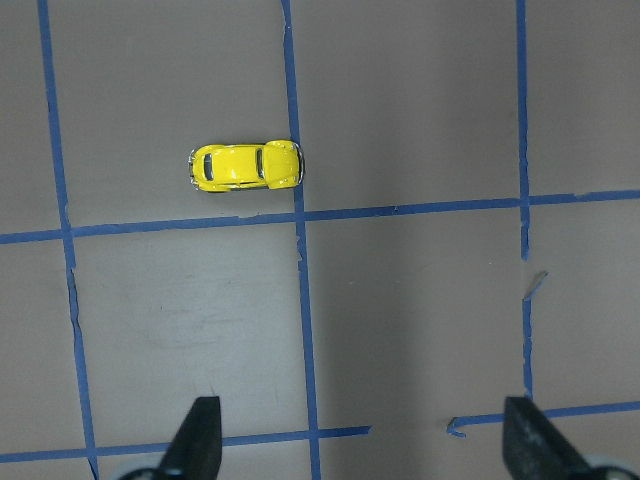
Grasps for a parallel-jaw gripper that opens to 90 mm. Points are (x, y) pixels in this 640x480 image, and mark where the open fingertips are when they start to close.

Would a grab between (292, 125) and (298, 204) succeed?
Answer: No

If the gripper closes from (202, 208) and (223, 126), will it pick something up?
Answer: Yes

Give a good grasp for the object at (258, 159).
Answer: [[244, 136], [248, 198]]

